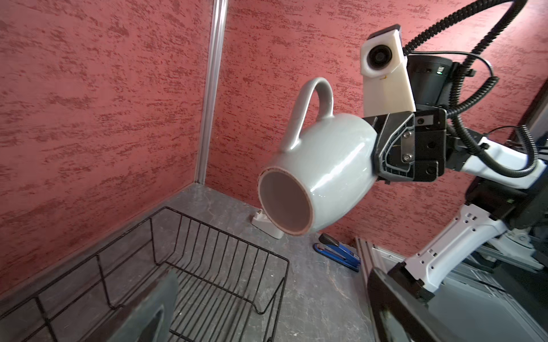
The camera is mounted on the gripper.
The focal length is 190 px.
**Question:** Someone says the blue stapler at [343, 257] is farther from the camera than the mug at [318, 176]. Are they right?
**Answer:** yes

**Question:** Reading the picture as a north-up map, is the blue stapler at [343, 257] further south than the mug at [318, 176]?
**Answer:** yes

